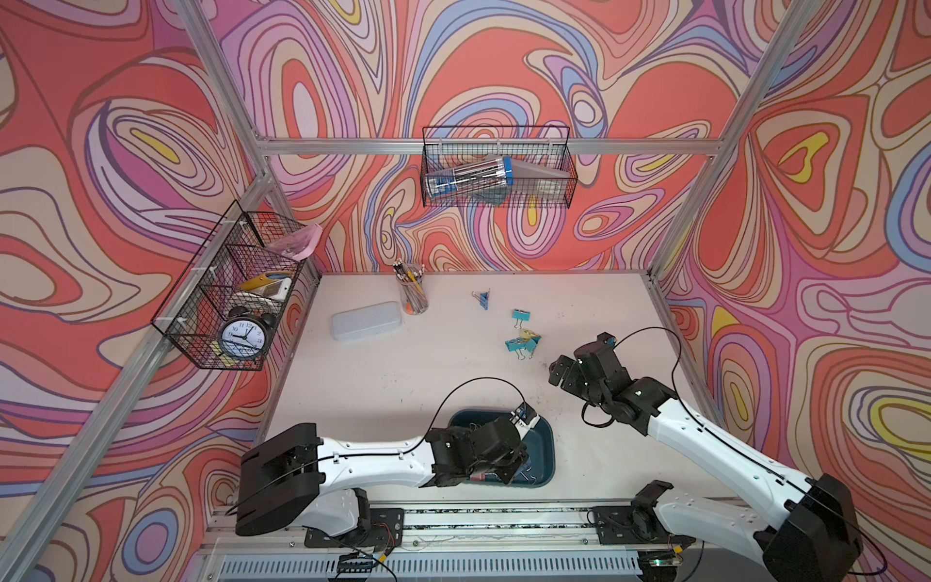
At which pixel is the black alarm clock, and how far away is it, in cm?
(244, 336), 69.0 cm
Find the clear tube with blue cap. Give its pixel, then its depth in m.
(495, 173), 0.794 m
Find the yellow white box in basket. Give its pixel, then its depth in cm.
(275, 284), 75.9 cm
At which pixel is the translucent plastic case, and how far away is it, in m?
(366, 321), 1.086 m
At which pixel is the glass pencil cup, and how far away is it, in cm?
(414, 292), 105.4 cm
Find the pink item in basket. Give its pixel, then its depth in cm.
(298, 245), 78.5 cm
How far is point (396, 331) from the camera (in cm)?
107.9
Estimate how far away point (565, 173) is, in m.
0.831
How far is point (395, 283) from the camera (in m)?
1.021
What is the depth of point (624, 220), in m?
1.123
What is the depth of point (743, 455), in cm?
45.9
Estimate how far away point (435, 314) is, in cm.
112.3
